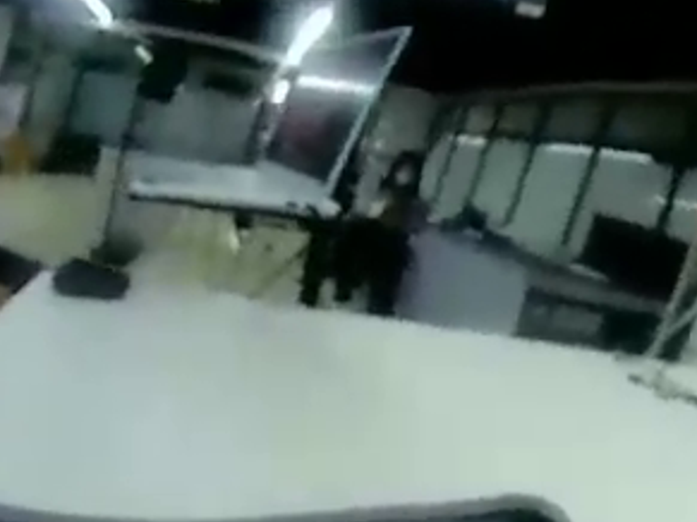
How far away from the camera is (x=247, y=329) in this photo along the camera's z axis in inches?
21.88

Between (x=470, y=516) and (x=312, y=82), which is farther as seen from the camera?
(x=312, y=82)

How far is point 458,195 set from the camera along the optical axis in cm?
598.6

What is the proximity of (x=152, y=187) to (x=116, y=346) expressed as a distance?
196 millimetres

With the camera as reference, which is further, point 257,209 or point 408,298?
point 408,298

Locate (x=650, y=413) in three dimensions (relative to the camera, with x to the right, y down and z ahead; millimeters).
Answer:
(386, 194, 551)

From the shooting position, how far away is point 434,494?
30.9 centimetres

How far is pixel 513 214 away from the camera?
5.083m

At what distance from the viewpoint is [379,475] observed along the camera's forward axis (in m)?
0.323

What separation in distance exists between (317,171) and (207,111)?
180.92 inches

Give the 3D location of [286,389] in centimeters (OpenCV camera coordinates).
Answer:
(-5.7, 10.6, 42.8)

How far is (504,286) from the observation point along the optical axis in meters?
2.137

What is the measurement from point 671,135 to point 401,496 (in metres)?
4.308

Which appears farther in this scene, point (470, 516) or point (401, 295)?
point (401, 295)

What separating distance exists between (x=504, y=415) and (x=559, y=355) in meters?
0.327

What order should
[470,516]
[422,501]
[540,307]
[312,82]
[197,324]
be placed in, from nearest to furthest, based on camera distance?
[470,516], [422,501], [197,324], [312,82], [540,307]

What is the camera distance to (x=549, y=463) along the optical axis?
376mm

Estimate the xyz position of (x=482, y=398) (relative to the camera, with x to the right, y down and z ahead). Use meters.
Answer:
(0.136, 0.142, 0.496)

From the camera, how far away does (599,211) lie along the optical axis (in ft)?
13.458

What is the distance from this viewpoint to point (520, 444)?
1.334 ft

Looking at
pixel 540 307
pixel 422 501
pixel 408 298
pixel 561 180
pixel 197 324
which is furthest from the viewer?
pixel 561 180

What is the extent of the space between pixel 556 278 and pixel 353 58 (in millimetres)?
1772

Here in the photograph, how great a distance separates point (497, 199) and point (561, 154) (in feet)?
3.078
